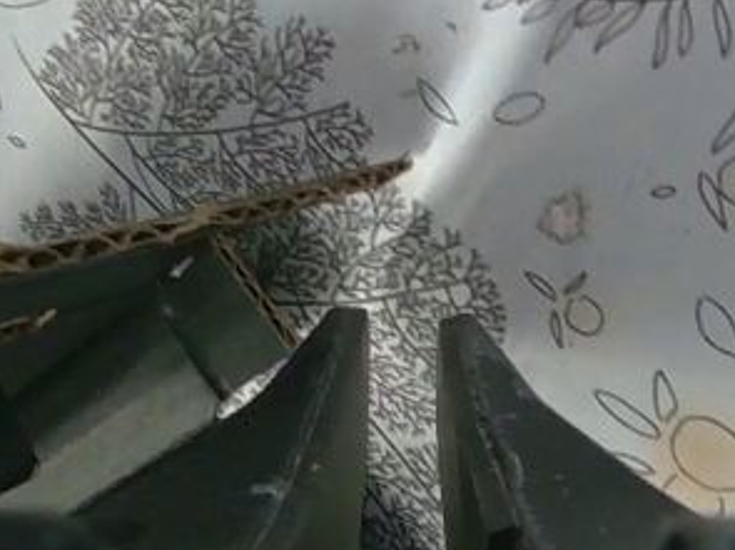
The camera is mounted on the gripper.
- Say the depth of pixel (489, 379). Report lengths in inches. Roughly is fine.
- Estimated at 4 inches.
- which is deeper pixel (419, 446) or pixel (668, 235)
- Pixel (419, 446), it's more distant.
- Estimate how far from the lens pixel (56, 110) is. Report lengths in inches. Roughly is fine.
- It's 7 inches away.
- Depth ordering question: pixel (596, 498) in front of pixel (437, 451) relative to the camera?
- Yes.
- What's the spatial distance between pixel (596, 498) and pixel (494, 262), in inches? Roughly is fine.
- Close to 3 inches.
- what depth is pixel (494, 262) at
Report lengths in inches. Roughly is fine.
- The camera is 6 inches from pixel (494, 262).
